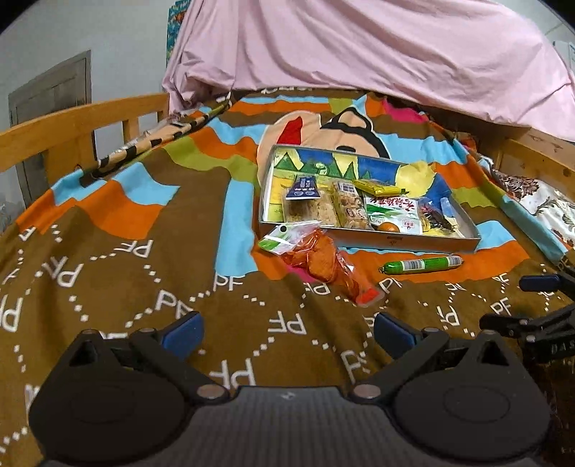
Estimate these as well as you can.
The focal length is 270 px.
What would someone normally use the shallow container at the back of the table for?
It is normally used for holding or carrying several small items together.

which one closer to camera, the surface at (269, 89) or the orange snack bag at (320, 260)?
The orange snack bag at (320, 260)

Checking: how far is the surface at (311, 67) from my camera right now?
25.8 in

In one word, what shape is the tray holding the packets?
Rectangular

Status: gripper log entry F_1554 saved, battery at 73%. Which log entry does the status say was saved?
The saved log entry is F_1554.

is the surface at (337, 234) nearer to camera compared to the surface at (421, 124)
Yes

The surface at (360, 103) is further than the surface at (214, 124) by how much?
3.4 in

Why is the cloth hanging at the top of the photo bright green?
It isn't green; it's pale pink.

